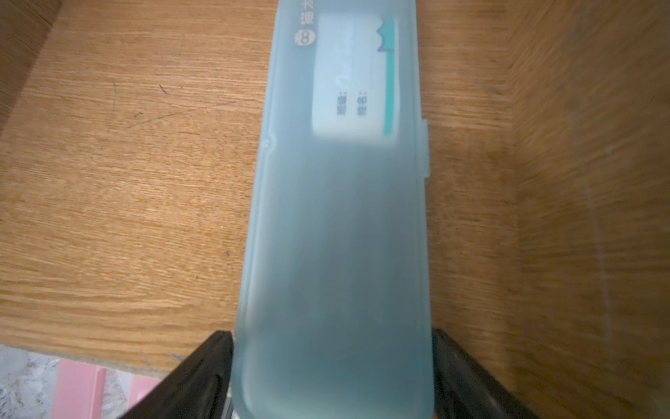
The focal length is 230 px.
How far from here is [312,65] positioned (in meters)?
0.115

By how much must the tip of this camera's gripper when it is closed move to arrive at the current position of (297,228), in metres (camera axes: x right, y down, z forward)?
(-0.014, -0.043, 0.002)

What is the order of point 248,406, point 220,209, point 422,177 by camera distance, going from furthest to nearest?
point 220,209, point 422,177, point 248,406

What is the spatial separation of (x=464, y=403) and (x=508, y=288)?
53mm

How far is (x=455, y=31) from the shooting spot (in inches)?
5.44

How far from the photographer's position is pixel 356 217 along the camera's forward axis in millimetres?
97

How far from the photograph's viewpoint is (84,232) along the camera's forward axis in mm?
128

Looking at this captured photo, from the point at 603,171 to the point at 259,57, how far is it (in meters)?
0.168

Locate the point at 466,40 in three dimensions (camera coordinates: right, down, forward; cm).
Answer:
(7.9, -9.1, 13.6)

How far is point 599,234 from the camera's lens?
0.246 ft

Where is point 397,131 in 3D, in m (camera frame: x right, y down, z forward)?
(0.030, -0.032, 0.105)

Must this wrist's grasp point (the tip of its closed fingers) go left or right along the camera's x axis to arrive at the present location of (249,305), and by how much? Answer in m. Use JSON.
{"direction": "left", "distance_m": 0.031}

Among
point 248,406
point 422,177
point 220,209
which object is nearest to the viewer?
point 248,406

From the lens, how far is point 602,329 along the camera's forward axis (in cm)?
7.2

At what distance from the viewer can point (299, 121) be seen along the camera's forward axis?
4.26 inches

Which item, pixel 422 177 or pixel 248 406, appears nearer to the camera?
pixel 248 406

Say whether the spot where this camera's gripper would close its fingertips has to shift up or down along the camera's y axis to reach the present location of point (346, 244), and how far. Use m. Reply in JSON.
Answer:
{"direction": "up", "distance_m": 0.037}

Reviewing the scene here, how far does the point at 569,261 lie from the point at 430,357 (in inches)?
2.34

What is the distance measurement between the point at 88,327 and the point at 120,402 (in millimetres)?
446

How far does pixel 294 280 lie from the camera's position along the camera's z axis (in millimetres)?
91

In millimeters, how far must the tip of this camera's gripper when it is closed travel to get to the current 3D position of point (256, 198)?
64

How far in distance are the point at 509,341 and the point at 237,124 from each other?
16.7 centimetres

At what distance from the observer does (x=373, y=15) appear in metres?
0.120

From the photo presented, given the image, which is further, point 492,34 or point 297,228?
point 492,34

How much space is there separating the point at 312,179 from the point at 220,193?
0.188 feet

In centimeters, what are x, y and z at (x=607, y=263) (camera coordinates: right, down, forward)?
(8.6, 1.6, 7.2)

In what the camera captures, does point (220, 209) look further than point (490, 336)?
Yes
